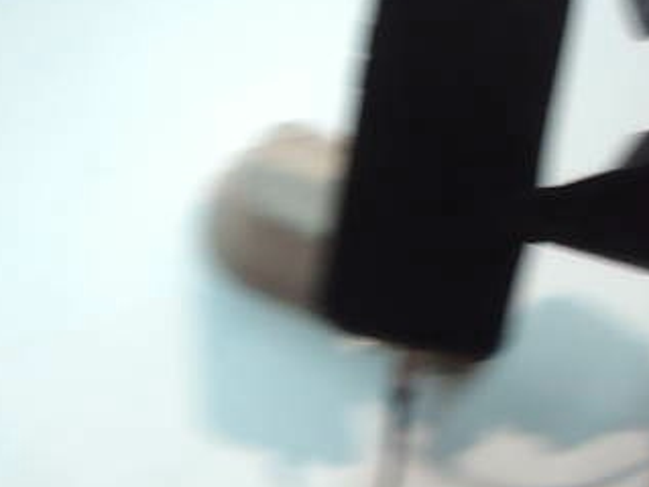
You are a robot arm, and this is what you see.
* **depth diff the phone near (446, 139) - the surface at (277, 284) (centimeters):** -14.4
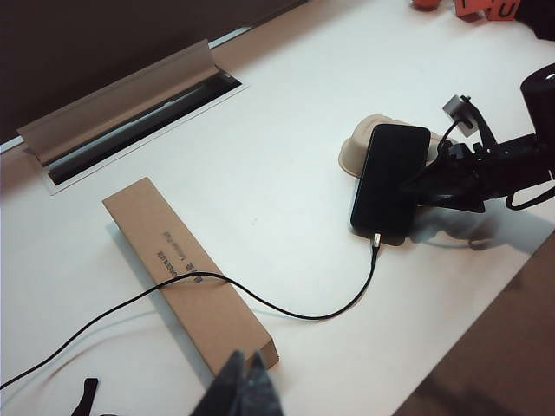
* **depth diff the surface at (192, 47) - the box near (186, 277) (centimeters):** 30.9
